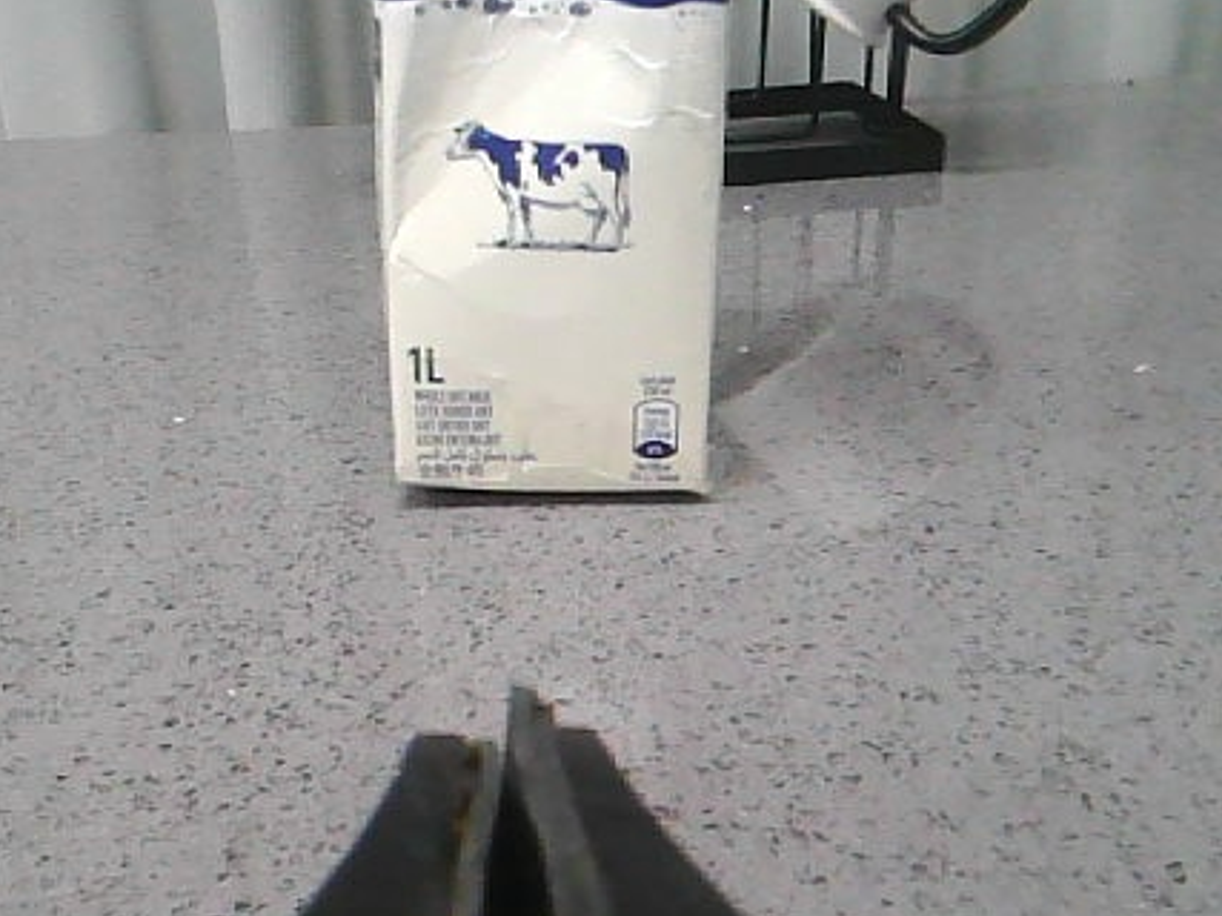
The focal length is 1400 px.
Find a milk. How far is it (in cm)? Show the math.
Location: (553, 7)
Opposite edges: (382, 184), (719, 184)
Apparent size = 719 - 382 = 337 px
Real size ≈ 7.2 cm
Depth = focal length * real size / apparent size = 1400 * 7.2 / 337 = 29.9 cm
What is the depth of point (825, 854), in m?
0.221
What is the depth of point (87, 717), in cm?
26.5
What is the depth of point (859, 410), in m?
0.378
